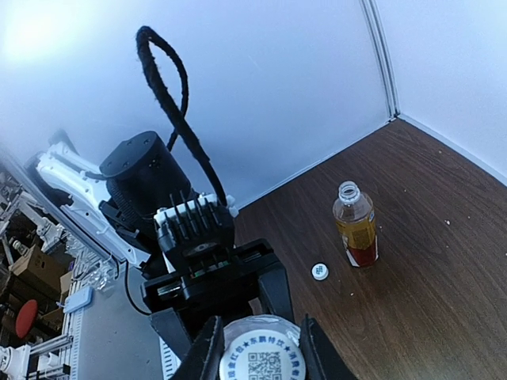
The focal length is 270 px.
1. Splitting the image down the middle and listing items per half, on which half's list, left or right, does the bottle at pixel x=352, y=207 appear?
Right
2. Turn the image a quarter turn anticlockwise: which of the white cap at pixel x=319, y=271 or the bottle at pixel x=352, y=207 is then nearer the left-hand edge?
The bottle
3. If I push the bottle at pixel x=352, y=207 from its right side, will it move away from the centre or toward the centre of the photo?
Toward the centre
